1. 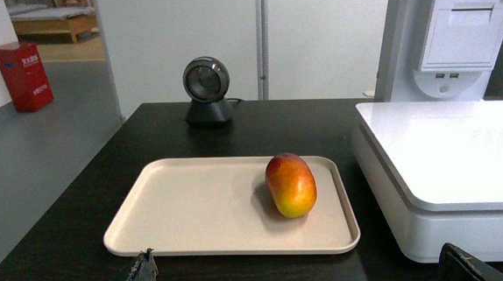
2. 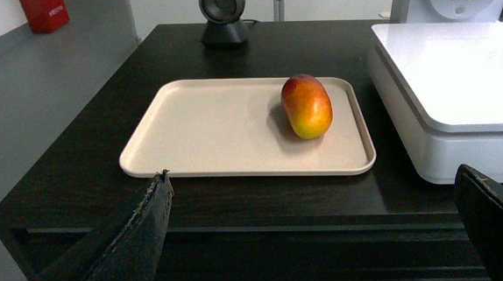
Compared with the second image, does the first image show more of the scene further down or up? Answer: Up
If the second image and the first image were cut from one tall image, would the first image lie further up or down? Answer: Up
